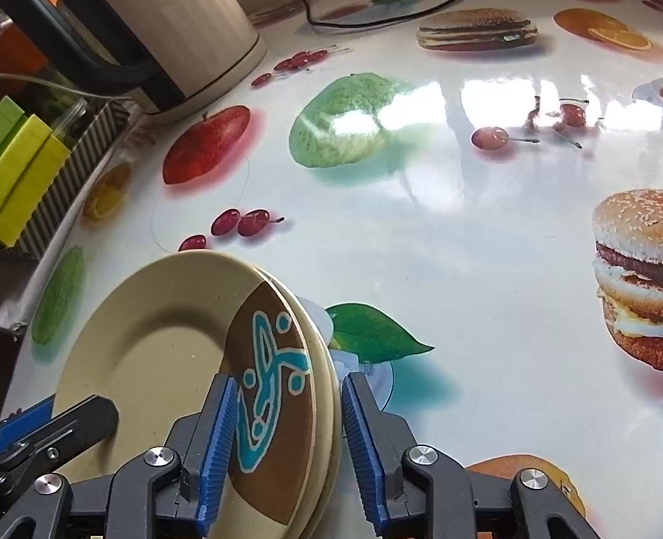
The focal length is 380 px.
Prompt: What's the distance from my viewpoint to the surface at (218, 377)?
Response: Approx. 11.2cm

Prompt: The surface at (100, 271) farther than the surface at (427, 229) by?
Response: Approx. 8.3cm

Prompt: How far is the surface at (348, 479) to the surface at (427, 229)?
Response: Approx. 10.4cm

Prompt: The surface at (389, 399) vs the surface at (424, 13): is the first one farther from the camera?
Response: No

Prompt: Which is farther away in this picture, the surface at (265, 131) or the surface at (348, 479)?
Response: The surface at (265, 131)

